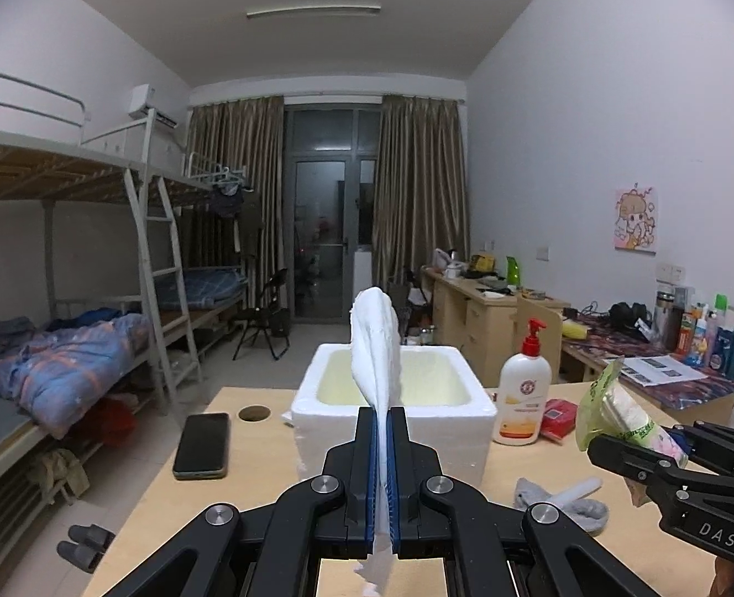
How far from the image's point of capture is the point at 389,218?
145.95 inches

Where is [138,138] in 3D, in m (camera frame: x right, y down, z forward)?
(-2.228, -1.614, 2.511)

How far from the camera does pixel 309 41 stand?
107.59 inches

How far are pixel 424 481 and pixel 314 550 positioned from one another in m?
0.03

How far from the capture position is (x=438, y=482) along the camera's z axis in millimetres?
76

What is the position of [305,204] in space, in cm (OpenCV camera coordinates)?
(-71.9, -109.6, 384.2)

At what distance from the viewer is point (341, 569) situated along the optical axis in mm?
249

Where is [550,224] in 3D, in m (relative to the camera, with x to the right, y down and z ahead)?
(1.221, -0.521, 2.015)

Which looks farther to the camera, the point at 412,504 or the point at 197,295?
the point at 197,295

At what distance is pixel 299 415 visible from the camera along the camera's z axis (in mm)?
259

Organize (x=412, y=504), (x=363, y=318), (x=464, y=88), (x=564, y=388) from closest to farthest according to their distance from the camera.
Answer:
1. (x=412, y=504)
2. (x=363, y=318)
3. (x=564, y=388)
4. (x=464, y=88)

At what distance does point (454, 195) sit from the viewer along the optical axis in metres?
3.67

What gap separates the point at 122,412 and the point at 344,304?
288.7cm

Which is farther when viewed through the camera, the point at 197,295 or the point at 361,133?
the point at 361,133

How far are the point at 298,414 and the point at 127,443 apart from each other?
1.83 meters

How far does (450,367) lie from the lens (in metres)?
0.38

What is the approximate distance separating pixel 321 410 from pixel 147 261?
1653mm

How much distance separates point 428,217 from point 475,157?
0.88m

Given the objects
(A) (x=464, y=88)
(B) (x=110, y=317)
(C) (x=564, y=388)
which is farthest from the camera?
(A) (x=464, y=88)

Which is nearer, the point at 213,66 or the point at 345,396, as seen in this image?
the point at 345,396

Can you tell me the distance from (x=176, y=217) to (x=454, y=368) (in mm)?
4048

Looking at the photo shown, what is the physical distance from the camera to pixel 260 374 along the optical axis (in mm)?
2541

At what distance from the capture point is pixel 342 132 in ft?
12.20
